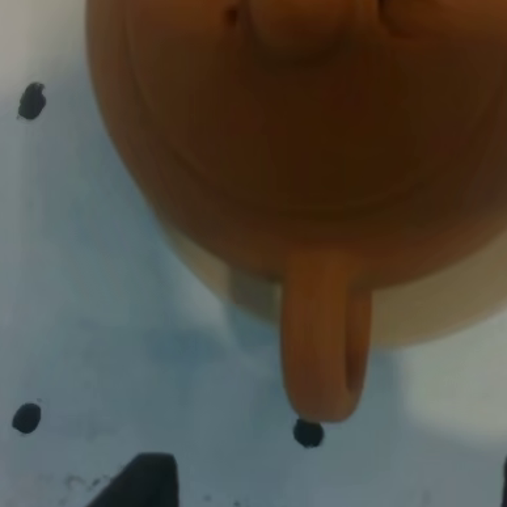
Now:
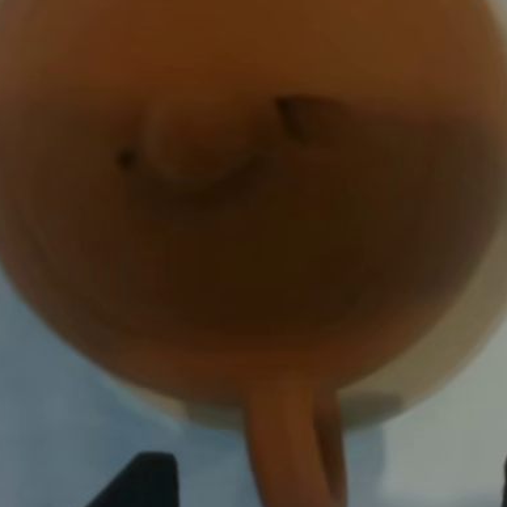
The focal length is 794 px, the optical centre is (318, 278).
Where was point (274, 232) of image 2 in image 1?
[349, 113]
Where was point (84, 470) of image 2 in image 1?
[125, 332]
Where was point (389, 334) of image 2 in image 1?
[433, 241]
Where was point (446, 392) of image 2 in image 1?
[474, 335]
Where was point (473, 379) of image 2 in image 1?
[503, 328]
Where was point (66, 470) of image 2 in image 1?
[109, 328]
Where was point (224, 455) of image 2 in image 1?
[254, 347]
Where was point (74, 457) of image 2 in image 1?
[118, 317]
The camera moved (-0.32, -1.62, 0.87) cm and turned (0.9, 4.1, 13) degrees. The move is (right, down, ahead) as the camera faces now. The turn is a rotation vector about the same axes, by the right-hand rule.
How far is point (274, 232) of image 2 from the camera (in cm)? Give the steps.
Same point in image 1: (349, 113)
Lens distortion: small
Corrected for the turn = (349, 113) rotated by (-0.9, -4.1, -13) degrees = (256, 129)
Parallax in y = 129 − 232 = -103 px
Pixels from centre = 129 − 278 = -149 px
Depth = (focal length × move down − pixels from centre × move ahead) ÷ parallax = (794 × (-1.62) − (-149) × 0.87) ÷ (-103) = (-1286.28 − (-129.63)) ÷ (-103) = -1156.65 ÷ (-103) = 11.2 cm
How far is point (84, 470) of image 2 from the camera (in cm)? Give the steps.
Same point in image 1: (125, 332)
Lens distortion: small
Corrected for the turn = (125, 332) rotated by (-0.9, -4.1, -13) degrees = (83, 395)
Parallax in y = 395 − 470 = -75 px
Pixels from centre = 395 − 278 = 117 px
Depth = (focal length × move down − pixels from centre × move ahead) ÷ parallax = (794 × (-1.62) − 117 × 0.87) ÷ (-75) = (-1286.28 − 101.79) ÷ (-75) = -1388.07 ÷ (-75) = 18.5 cm
